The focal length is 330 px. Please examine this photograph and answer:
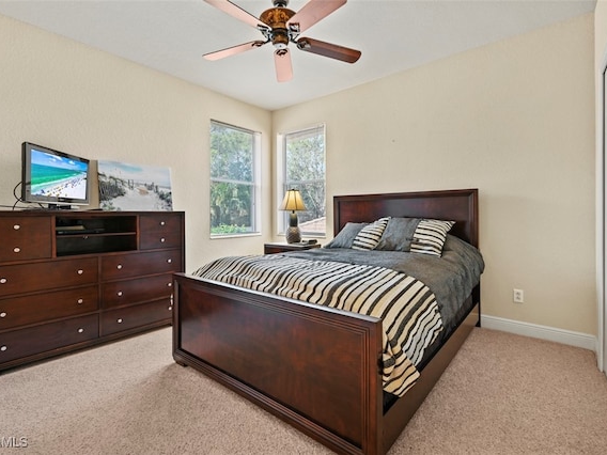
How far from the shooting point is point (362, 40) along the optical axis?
292cm

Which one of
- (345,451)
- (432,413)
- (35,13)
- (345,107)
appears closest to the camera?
(345,451)

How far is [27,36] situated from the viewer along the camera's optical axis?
8.55ft

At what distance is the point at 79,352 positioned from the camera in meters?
2.51

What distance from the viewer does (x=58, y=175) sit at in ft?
8.40

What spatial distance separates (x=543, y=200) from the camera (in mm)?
2808

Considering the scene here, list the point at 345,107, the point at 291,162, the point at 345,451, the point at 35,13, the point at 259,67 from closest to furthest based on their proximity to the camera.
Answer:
the point at 345,451
the point at 35,13
the point at 259,67
the point at 345,107
the point at 291,162

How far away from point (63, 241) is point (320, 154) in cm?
304

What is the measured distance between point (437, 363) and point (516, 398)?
1.52 feet

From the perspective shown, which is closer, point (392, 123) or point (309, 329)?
point (309, 329)

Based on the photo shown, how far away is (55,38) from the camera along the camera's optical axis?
2761 mm

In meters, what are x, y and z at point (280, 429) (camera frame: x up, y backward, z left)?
(-1.00, -1.61, 0.11)

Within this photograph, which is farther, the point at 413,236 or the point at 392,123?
the point at 392,123

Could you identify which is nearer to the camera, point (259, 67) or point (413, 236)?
point (413, 236)

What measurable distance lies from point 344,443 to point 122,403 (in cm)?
129

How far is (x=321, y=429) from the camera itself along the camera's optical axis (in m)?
1.48

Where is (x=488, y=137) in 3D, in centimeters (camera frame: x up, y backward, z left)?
(84, -306, -172)

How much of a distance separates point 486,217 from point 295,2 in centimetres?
246

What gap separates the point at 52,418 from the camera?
170 cm

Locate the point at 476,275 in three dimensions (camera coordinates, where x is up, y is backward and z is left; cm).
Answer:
(-40, -279, -146)

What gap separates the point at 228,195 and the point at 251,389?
2979 mm

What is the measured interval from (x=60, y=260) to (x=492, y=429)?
2.98m

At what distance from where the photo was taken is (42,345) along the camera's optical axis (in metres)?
2.33
